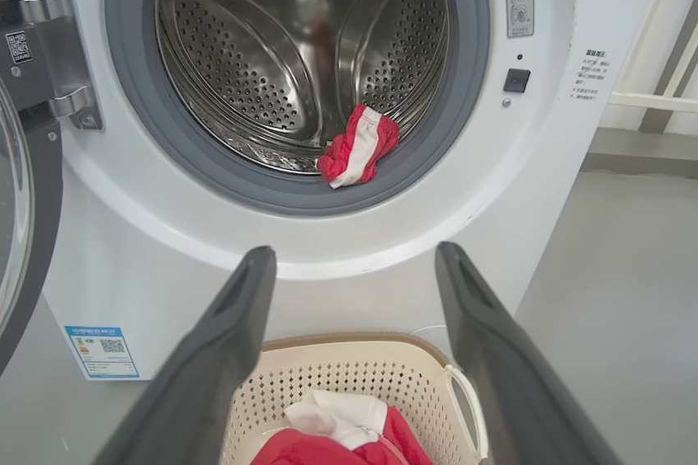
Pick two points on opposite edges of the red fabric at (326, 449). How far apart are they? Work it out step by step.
Actual size ≈ 18.4 cm
Edge pixels: (262, 449), (422, 449)
Size in pixels = 422 - 262 = 160 px
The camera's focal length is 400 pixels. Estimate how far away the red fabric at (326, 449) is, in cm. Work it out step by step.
Distance from the camera = focal length · actual size / size in pixels = 400 · 18.4 / 160 = 46.0 cm
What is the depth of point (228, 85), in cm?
71.4
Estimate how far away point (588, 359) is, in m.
0.70
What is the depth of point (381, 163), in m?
0.46
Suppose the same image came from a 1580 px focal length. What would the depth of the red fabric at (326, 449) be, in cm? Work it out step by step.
Distance from the camera = focal length · actual size / size in pixels = 1580 · 18.4 / 160 = 181.7 cm
